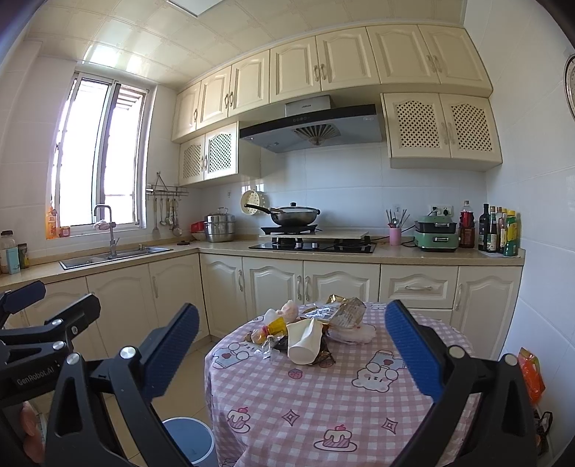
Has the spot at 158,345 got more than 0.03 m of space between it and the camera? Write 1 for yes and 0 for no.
1
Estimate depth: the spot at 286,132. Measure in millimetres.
About 1362 mm from the camera.
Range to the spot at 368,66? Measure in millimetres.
1048 mm from the camera.
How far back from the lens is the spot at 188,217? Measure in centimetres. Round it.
209 cm, roughly.
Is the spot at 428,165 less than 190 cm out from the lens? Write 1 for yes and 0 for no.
1
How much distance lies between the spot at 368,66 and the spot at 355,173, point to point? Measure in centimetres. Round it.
Just about 79 cm.
